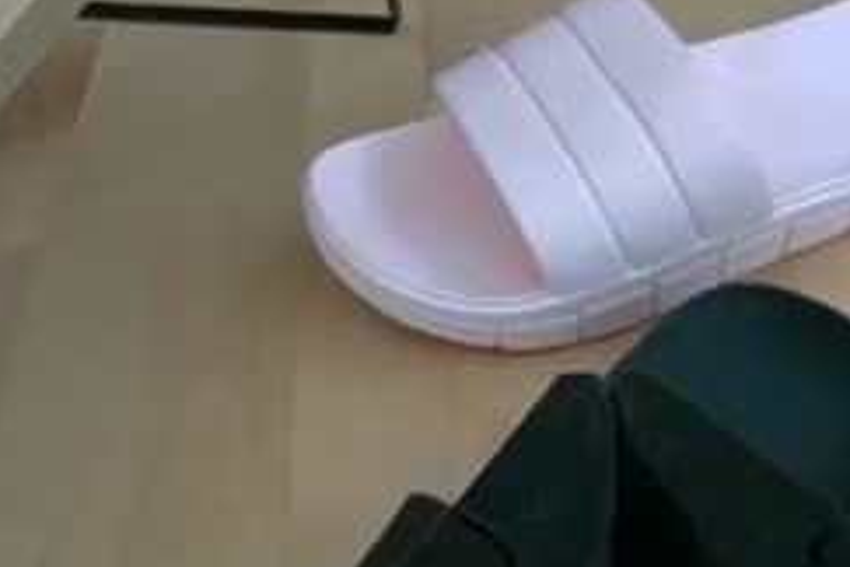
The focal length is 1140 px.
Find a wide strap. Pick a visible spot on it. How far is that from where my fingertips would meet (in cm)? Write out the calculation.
Where the fingertips would meet: at (579, 432), depth ~ 11.0 cm
Wide strap: at (624, 173), depth ~ 33.0 cm
Forward = object depth - fingertip depth = 33.0 - 11.0 = 22.0 cm
Right of the fingertips ~ 3.4 cm
Down from the fingertips ~ -3.7 cm
Straight-line distance = sqrt(forward**2 + right**2 + down**2) = sqrt(22.0**2 + 3.4**2 + (-3.7)**2) = 22.6 cm
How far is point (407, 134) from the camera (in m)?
0.38
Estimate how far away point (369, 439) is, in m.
0.33
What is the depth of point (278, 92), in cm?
45.8
